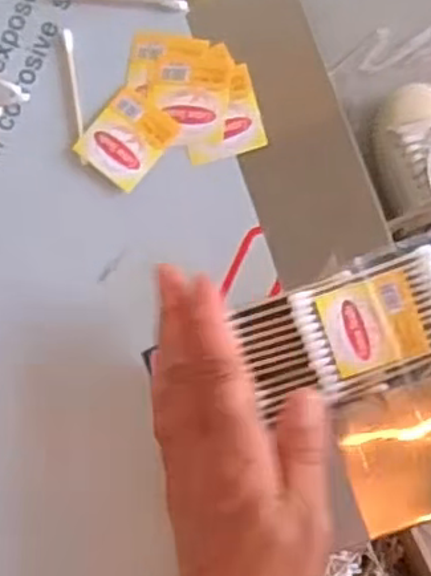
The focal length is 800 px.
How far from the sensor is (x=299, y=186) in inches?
15.60

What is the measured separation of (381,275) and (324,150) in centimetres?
6.8

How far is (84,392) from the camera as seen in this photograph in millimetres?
401

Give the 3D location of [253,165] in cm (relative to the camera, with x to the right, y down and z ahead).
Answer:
(1.9, -6.0, 40.3)

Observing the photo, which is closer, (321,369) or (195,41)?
(321,369)

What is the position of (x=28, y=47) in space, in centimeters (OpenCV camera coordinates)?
(-9.7, -12.5, 43.6)

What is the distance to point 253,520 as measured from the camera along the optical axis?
1.014 feet

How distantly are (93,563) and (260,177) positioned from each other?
207 mm

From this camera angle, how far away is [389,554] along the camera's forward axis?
2.448 feet

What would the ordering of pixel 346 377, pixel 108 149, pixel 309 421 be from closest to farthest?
1. pixel 309 421
2. pixel 346 377
3. pixel 108 149

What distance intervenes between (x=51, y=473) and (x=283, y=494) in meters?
0.135

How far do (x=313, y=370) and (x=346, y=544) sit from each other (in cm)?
42.1

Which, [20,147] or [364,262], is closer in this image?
[364,262]

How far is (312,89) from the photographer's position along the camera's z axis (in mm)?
399

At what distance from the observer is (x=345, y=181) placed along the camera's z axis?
0.391 meters

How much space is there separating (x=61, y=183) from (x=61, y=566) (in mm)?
192

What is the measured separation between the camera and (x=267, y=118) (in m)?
0.404

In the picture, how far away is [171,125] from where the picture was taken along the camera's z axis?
0.413 metres

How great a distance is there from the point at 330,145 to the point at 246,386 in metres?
0.134

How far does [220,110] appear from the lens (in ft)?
1.343

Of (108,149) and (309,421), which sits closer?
(309,421)

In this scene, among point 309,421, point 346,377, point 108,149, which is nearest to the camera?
point 309,421

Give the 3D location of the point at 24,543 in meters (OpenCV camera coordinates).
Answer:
(-0.095, 0.127, 0.391)
